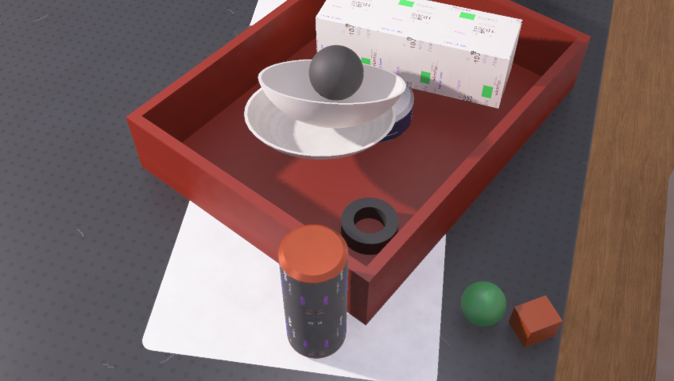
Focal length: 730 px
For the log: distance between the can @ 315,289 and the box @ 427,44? 319 mm.
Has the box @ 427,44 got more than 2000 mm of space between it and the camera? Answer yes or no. No.
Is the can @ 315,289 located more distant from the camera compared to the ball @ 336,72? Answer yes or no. No.
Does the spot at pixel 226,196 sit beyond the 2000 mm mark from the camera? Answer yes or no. No.
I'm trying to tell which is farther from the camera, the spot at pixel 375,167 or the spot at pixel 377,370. The spot at pixel 375,167.
